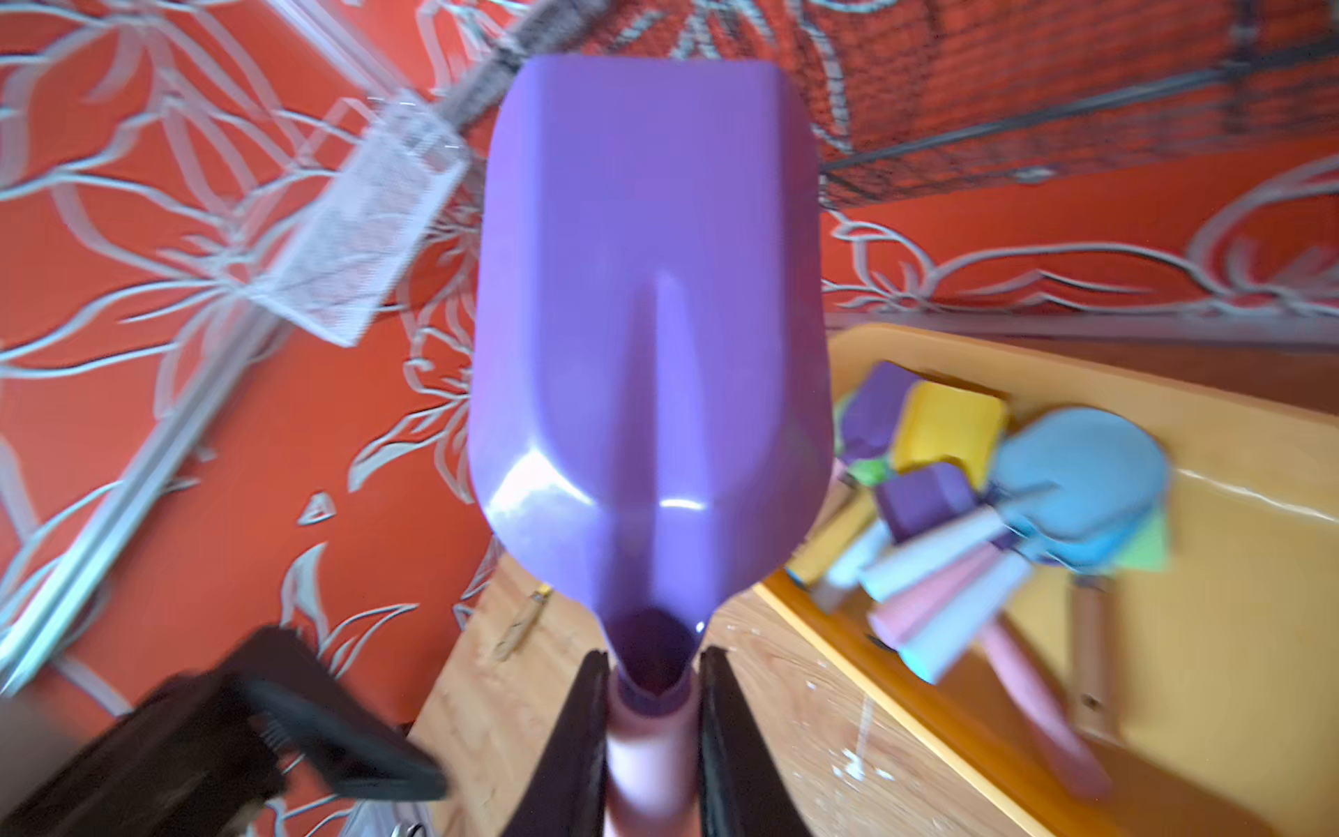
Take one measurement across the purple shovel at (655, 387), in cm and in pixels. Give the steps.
True span ≈ 5.9 cm
Edge pixels: (474, 382), (829, 392)
Span in pixels = √((829 − 474)² + (392 − 382)²) = 355 px
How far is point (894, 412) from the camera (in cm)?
41.7
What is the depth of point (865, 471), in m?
0.425
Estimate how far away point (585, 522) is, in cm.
6.7
